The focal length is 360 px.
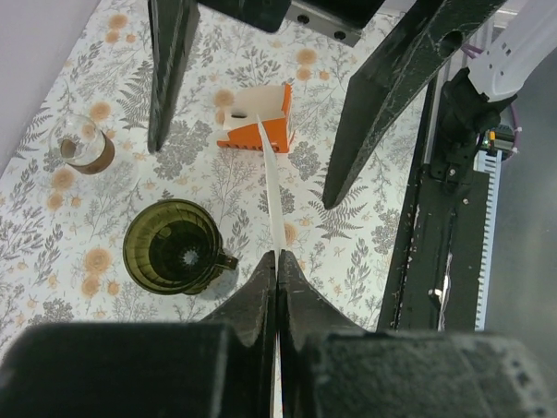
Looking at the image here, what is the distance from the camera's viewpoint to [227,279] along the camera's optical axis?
22.98 inches

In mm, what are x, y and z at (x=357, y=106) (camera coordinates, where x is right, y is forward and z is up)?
(36, 163, 46)

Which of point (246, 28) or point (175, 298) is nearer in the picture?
point (175, 298)

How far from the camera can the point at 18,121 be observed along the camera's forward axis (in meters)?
0.674

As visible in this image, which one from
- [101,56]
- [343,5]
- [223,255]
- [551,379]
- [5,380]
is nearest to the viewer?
[5,380]

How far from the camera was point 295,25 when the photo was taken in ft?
2.414

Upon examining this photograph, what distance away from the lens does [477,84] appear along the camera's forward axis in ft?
1.659

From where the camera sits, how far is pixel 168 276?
1.363 feet

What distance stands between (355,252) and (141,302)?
35.3cm

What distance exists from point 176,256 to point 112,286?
205 mm

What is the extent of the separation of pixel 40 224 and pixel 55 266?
84 millimetres

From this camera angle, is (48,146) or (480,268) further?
(48,146)

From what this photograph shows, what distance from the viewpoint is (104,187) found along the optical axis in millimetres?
644

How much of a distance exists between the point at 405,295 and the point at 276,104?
13.87 inches

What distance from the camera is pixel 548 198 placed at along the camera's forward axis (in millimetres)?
596

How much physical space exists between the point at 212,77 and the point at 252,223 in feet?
1.006

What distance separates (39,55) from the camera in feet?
2.253

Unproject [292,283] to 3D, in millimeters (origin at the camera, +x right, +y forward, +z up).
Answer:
(4, 106, -22)

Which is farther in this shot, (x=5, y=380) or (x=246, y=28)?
(x=246, y=28)

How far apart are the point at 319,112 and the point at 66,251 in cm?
50.4

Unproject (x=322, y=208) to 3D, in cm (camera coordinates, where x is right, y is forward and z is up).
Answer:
(7.5, 61.3, 0.1)

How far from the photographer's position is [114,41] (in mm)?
744

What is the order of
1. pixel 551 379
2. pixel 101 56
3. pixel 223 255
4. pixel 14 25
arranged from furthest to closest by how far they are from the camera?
1. pixel 101 56
2. pixel 14 25
3. pixel 551 379
4. pixel 223 255
